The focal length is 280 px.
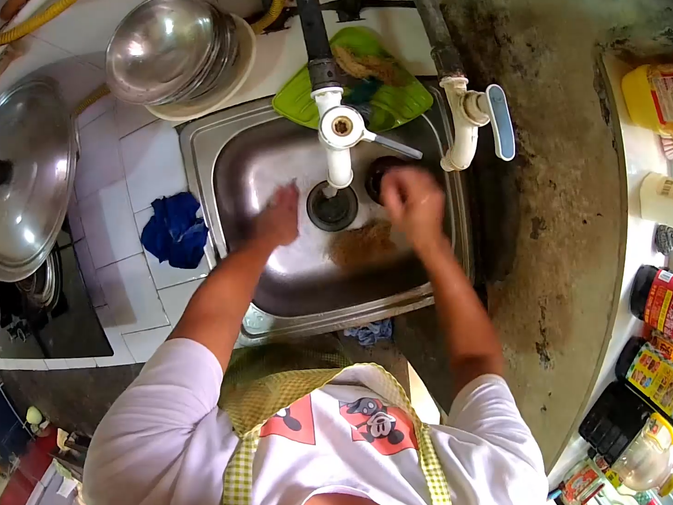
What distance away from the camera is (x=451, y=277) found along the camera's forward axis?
363mm

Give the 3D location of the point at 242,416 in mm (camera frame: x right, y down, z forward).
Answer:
(-85, 146, 214)

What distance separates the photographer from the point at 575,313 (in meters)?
0.267

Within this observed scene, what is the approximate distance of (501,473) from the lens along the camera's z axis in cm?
15.0

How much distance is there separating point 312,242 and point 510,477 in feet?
1.816

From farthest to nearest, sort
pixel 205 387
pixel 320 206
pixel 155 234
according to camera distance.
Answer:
pixel 320 206, pixel 155 234, pixel 205 387

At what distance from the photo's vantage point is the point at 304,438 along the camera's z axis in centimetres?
21.6

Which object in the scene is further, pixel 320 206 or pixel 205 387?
pixel 320 206

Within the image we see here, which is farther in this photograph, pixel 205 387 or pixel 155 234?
pixel 155 234

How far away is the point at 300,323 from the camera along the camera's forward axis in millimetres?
496

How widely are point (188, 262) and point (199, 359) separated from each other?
259mm

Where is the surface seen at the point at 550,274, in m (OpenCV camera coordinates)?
(0.299, 0.028, 0.313)

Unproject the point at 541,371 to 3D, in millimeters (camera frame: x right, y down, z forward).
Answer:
(333, 189, 339)

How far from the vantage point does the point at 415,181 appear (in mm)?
341

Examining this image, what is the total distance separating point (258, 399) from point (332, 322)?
0.271 m

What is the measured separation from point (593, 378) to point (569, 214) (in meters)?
0.217

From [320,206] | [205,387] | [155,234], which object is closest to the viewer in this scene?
[205,387]

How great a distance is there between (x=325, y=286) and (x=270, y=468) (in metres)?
0.447

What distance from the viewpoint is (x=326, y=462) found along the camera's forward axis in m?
0.194

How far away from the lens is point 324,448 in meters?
0.211

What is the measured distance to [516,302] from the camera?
406 millimetres

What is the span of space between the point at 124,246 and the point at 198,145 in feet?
0.799
